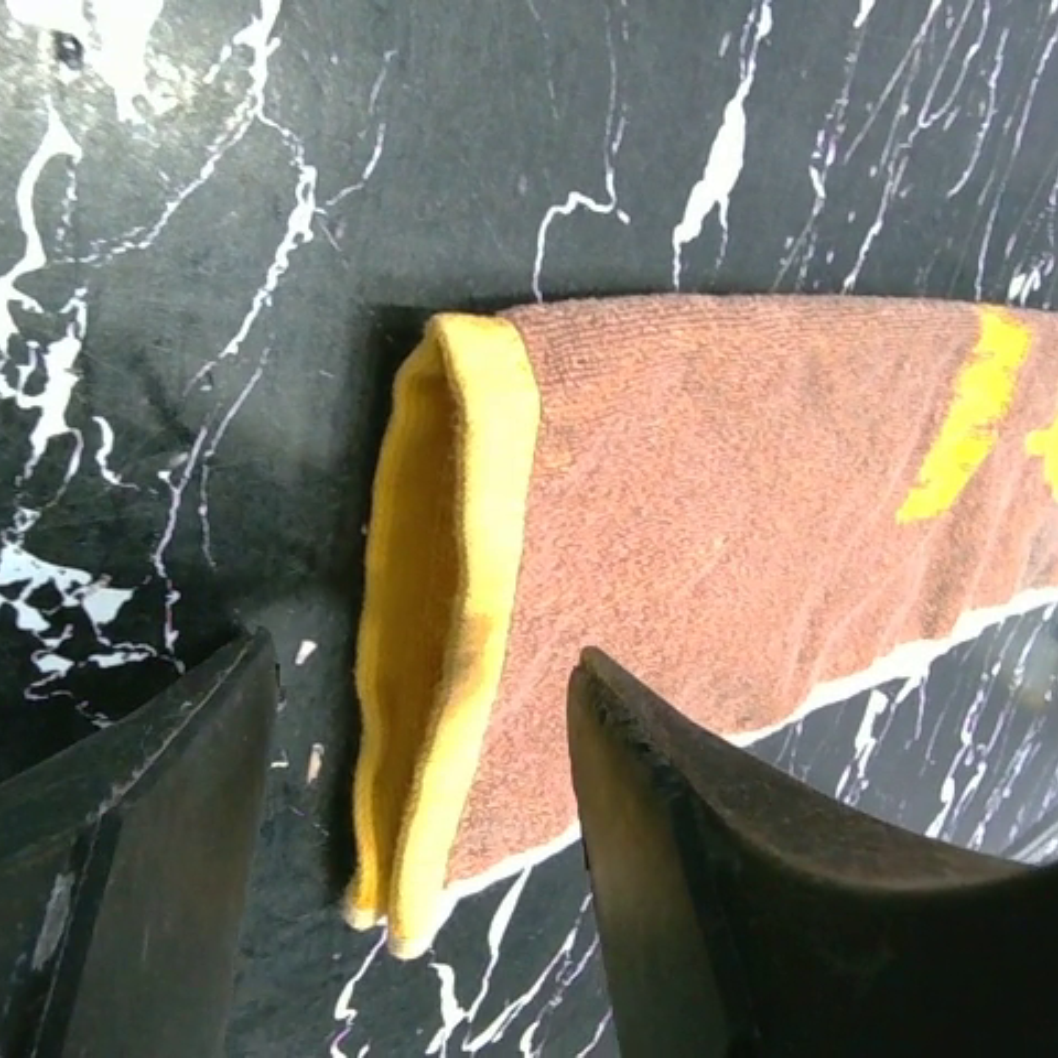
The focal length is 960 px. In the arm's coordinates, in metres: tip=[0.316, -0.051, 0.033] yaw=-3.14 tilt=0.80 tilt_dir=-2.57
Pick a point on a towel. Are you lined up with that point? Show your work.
Towel: at (746, 490)
Going straight down, the gripper lands at: (356, 619)
Offset right in the image ≈ 0.105 m
Offset up in the image ≈ -0.005 m, after correcting for the viewing angle (in raw pixels, the point is above the landing spot)
Image right, in the arm's axes = (cos(yaw), sin(yaw)) = (cos(-3.14), sin(-3.14)) = (-1.000, -0.002)
Image up, in the arm's axes = (-sin(yaw), cos(yaw)) = (0.002, -1.000)
Move = offset right × image right + offset up × image up = 0.105 × (-1.000, -0.002) + (-0.005) × (0.002, -1.000) = (-0.105, 0.005) m
Goal = tip + move = (0.316, -0.051) + (-0.105, 0.005) = (0.211, -0.046) m
Length of the move = √((-0.105)² + 0.005²) = 0.105 m
Lined up (within 0.02 m)? 0.105 ≥ 0.02, so no
